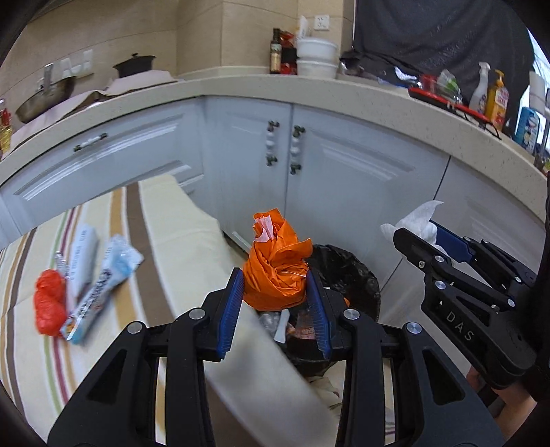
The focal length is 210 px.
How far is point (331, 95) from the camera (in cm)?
32.0
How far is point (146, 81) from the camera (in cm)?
52.3
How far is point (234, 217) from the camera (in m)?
0.855
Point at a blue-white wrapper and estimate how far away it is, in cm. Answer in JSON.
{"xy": [121, 260], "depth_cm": 18.4}
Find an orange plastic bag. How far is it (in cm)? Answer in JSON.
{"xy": [275, 269], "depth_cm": 11.6}
